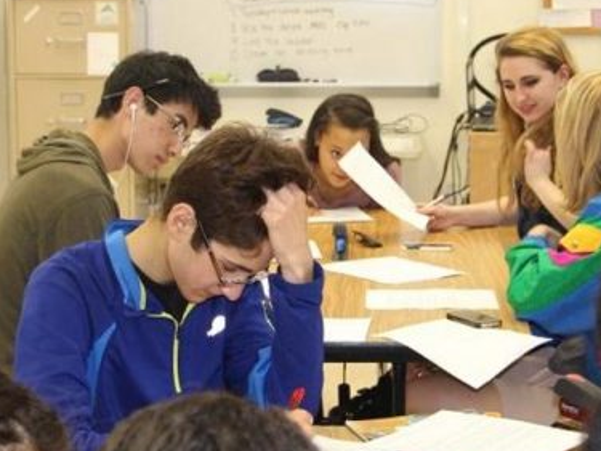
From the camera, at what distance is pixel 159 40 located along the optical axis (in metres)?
6.30

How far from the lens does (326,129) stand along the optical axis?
4656 millimetres

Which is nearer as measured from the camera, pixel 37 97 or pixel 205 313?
pixel 205 313

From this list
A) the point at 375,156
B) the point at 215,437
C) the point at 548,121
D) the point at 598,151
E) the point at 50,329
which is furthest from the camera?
the point at 375,156

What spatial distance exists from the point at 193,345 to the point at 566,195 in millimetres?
1161

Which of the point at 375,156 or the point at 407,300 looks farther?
the point at 375,156

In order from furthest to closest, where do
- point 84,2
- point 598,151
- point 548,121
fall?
1. point 84,2
2. point 548,121
3. point 598,151

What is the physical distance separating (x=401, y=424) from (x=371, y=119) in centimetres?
238

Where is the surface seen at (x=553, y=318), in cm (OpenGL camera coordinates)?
(54, -20, -299)

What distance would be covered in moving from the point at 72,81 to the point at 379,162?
1.84 metres

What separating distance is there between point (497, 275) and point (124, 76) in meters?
1.08

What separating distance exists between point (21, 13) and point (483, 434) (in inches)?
156

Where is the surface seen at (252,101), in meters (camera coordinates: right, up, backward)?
(-0.21, 0.55, -6.29)

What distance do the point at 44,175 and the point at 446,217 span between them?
1.66 meters

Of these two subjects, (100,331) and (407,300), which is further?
(407,300)

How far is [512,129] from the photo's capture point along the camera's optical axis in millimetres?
4113

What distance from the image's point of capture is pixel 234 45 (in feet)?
20.6

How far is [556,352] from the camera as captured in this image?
2783mm

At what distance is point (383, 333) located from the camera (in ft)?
9.90

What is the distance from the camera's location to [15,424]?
4.46ft

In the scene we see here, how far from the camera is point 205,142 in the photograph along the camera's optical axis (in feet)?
7.58

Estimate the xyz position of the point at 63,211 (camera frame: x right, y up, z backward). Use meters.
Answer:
(-0.49, 0.03, -2.96)

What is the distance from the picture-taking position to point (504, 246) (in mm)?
4051
